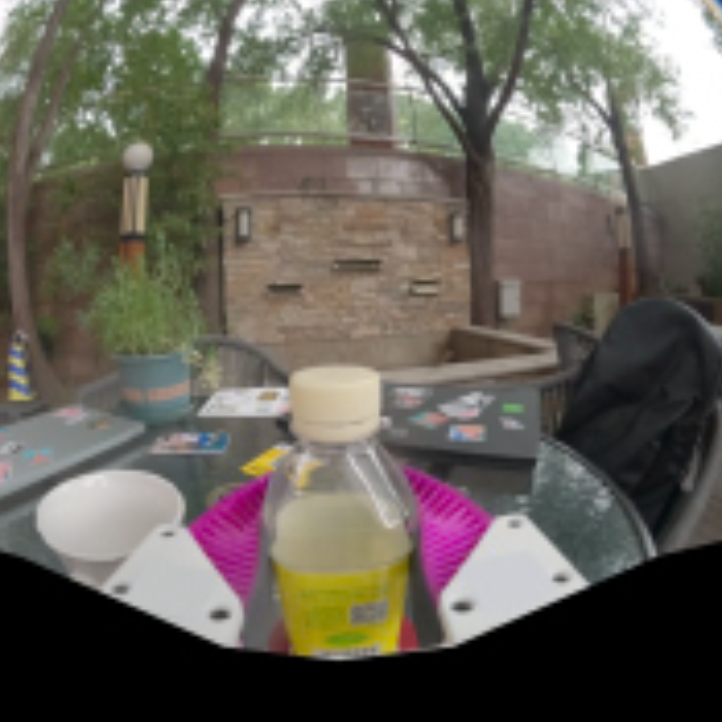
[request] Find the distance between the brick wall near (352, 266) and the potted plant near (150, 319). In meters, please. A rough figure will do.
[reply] around 3.1 meters
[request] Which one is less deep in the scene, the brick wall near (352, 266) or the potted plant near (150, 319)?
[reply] the potted plant
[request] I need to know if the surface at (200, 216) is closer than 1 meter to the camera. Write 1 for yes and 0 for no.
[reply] 0
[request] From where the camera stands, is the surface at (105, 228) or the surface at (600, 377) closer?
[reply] the surface at (600, 377)
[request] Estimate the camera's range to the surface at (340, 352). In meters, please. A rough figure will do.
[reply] around 3.6 meters
